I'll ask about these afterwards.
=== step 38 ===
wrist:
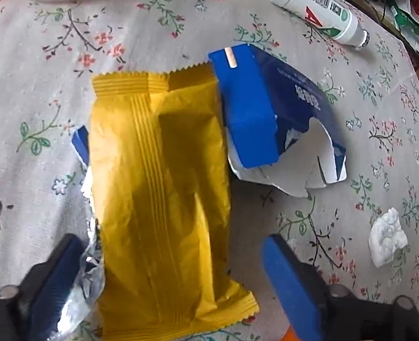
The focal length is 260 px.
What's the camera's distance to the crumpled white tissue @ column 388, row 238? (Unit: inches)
6.4 inches
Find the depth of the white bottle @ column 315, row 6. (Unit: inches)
7.6 inches
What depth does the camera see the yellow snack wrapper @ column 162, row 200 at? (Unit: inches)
3.8 inches
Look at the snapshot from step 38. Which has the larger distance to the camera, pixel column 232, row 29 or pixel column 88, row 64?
pixel column 232, row 29
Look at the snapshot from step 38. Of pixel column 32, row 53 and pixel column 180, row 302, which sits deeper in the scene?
pixel column 32, row 53
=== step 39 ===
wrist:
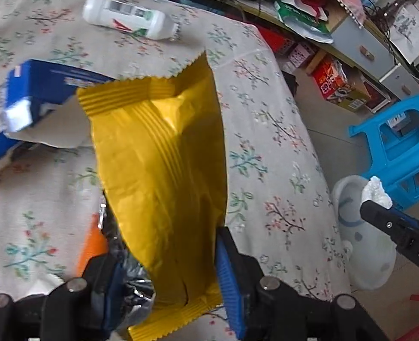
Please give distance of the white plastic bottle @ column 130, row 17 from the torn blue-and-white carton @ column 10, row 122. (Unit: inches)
7.3 inches
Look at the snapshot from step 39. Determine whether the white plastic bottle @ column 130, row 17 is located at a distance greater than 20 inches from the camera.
no
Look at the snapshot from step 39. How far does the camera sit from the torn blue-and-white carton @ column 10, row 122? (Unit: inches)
5.6 inches
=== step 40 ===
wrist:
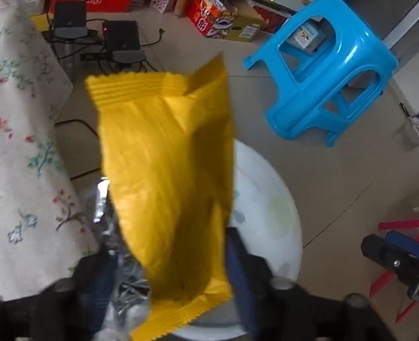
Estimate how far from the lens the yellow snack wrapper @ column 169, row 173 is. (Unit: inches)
3.7 inches
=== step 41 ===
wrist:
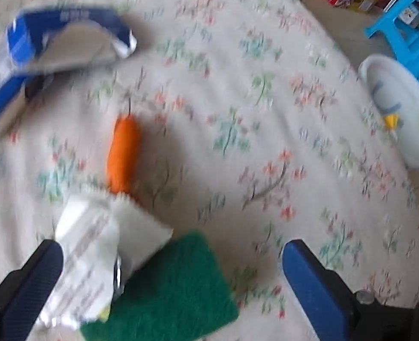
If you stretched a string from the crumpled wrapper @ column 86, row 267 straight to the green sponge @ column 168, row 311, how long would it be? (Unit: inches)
1.9 inches
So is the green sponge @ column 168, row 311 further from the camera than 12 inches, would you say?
no
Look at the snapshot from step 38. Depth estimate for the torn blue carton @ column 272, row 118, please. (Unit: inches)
4.5 inches
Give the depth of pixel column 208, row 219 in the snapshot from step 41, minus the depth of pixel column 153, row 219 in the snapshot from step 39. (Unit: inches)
3.6 inches
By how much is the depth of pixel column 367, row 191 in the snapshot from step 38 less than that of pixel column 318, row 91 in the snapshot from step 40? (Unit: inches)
21.6 inches
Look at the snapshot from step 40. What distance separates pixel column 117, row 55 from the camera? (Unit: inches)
20.9 inches
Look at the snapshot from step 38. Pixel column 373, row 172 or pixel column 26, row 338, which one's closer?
pixel column 26, row 338
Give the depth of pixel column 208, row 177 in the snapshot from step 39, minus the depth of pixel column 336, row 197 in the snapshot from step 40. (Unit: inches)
-30.4 inches
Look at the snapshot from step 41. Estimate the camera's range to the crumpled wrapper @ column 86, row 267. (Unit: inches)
4.5 inches
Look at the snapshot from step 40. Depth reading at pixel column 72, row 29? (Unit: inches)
19.8 inches
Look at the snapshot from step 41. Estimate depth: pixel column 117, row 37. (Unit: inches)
7.6 inches
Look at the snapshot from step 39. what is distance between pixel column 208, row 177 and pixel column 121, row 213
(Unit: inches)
1.5 inches
